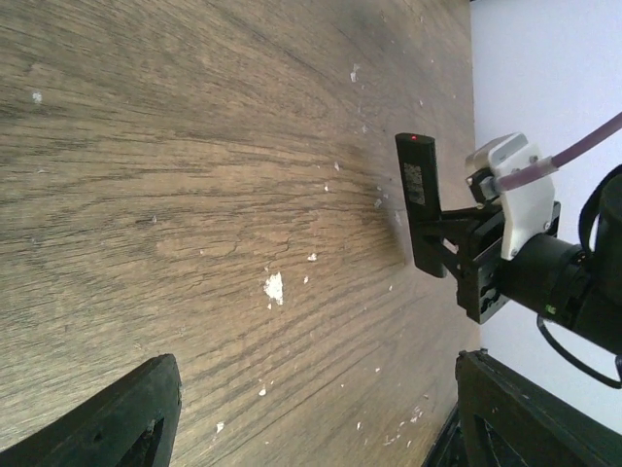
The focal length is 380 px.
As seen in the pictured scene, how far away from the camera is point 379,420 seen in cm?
34.8

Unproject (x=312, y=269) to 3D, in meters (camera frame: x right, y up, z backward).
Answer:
(-0.002, -0.022, -0.259)

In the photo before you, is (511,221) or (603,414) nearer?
(511,221)

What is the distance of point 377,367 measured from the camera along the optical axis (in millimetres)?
346

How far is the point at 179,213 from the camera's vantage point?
0.17 m

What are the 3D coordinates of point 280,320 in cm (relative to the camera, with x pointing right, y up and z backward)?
(-2.1, -5.0, -22.9)

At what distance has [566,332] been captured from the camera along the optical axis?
2.354ft

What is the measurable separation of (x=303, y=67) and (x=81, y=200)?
6.84 inches

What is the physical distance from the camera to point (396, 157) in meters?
0.39

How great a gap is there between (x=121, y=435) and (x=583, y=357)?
856 mm

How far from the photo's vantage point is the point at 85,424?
0.06 m

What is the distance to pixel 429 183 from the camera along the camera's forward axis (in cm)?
33.0

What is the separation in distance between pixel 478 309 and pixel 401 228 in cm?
12.9

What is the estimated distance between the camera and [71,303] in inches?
5.21

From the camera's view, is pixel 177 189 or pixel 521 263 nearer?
pixel 177 189

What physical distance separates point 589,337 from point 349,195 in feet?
0.62

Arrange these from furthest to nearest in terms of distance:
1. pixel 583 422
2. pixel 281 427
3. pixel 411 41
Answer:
1. pixel 411 41
2. pixel 281 427
3. pixel 583 422

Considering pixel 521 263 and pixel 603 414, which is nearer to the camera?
pixel 521 263

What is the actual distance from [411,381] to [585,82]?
0.62 meters

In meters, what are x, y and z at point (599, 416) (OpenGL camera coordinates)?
(0.522, -0.330, -0.692)

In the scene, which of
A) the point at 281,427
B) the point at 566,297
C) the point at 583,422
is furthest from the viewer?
the point at 566,297

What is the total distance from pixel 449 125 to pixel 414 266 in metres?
0.26

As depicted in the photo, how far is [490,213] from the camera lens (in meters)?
0.31
